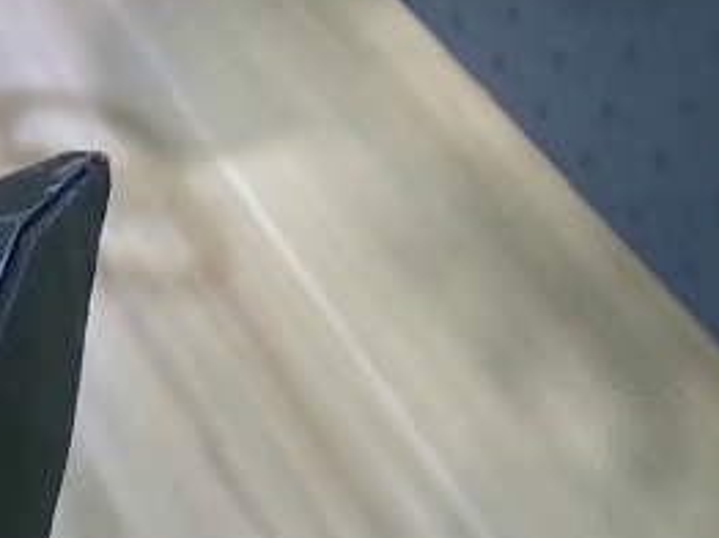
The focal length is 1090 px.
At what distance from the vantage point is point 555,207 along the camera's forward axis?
0.36 m

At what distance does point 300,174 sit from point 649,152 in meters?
0.11

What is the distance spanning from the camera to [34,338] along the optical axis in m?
0.10

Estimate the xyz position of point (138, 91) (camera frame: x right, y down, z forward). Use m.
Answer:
(-0.076, -0.062, 0.372)

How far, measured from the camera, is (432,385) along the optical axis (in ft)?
1.05

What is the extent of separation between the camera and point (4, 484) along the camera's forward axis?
92mm

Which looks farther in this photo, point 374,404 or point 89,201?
point 374,404

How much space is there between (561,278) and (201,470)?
0.13 metres

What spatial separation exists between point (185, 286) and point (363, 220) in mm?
62

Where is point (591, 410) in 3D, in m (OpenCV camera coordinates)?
(0.066, 0.039, 0.321)

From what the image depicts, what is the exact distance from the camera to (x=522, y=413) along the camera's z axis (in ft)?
1.04

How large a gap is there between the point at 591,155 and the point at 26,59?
19.6 cm

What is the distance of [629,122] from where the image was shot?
0.33 meters

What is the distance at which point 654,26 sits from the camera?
30.2cm

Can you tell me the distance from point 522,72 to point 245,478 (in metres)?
0.16

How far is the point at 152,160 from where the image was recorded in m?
0.36

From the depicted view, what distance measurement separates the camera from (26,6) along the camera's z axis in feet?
1.27

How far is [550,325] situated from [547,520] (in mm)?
61

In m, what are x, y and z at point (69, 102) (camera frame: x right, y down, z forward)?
(-0.099, -0.057, 0.366)

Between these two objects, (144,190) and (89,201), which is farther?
(144,190)
